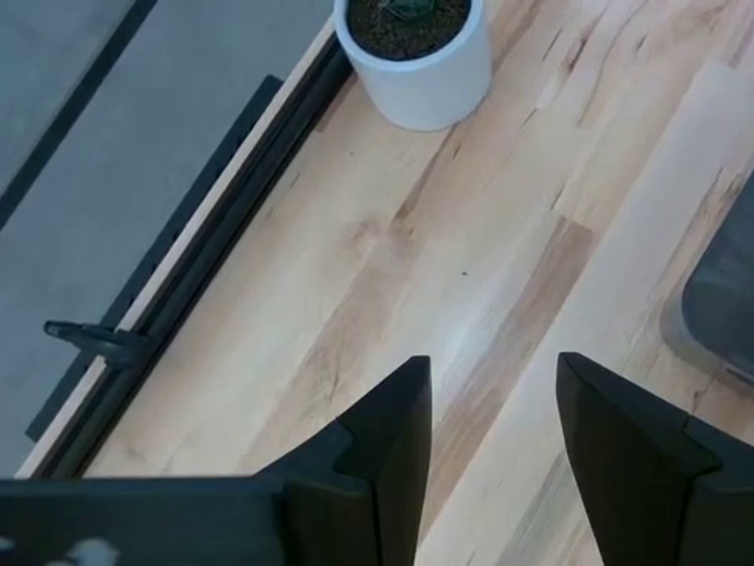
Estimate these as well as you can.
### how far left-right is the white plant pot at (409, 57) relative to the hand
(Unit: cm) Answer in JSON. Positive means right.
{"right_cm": -3.4}

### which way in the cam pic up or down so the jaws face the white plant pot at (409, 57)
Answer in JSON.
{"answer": "up"}

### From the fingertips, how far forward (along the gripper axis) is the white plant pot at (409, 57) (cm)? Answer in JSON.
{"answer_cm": 24.4}

